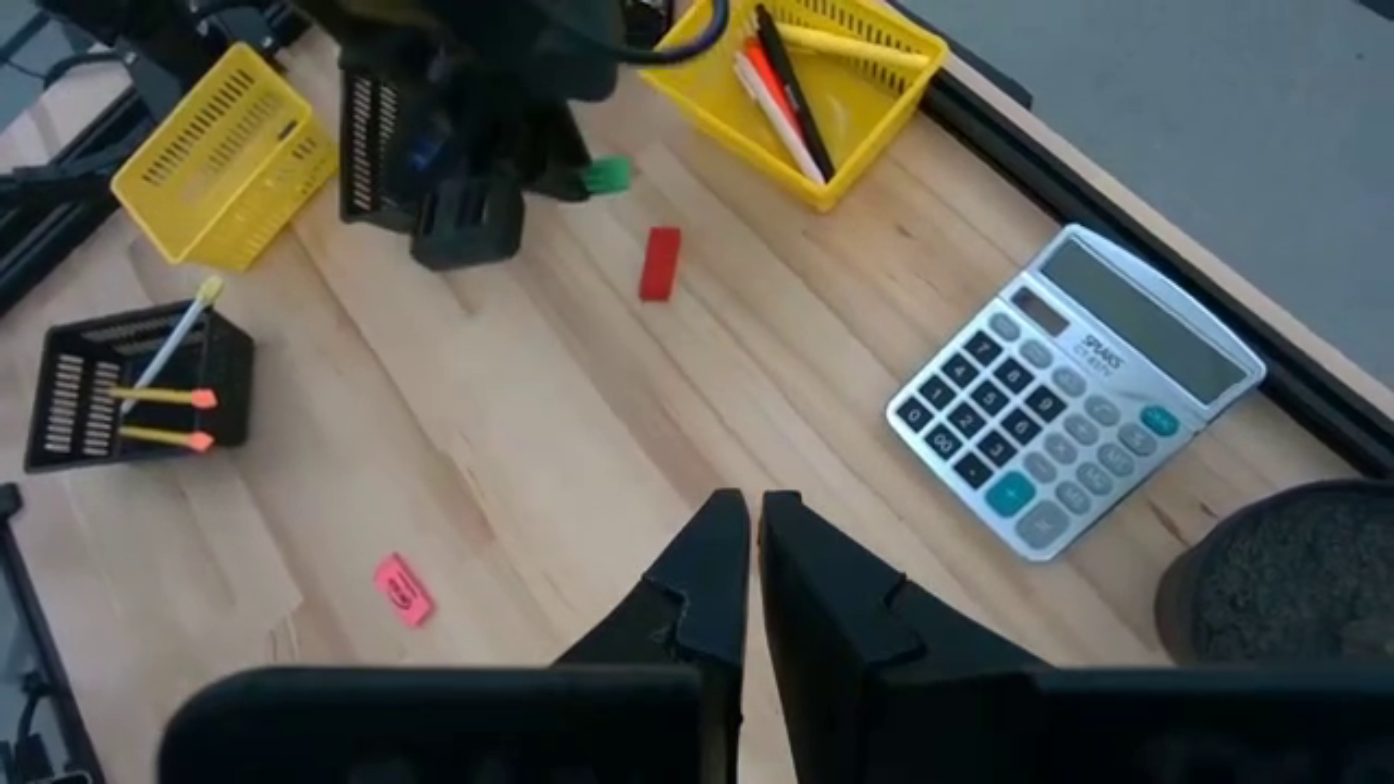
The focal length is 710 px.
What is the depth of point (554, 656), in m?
0.430
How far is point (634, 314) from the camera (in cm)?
46.9
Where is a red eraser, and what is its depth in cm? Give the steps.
Position in the image: (665, 238)
Endpoints: (654, 298), (667, 228)
Size in pixels = √((667 - 654)² + (298 - 228)²) = 71 px
Actual size ≈ 4.9 cm
Depth = focal length × actual size / size in pixels = 710 × 4.9 / 71 = 49.0 cm
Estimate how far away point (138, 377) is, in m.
0.558
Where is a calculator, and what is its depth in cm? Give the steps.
Position in the image: (1092, 371)
Endpoints: (961, 500), (1179, 287)
Size in pixels = √((1179 - 961)² + (500 - 287)²) = 305 px
Actual size ≈ 15.0 cm
Depth = focal length × actual size / size in pixels = 710 × 15.0 / 305 = 34.9 cm
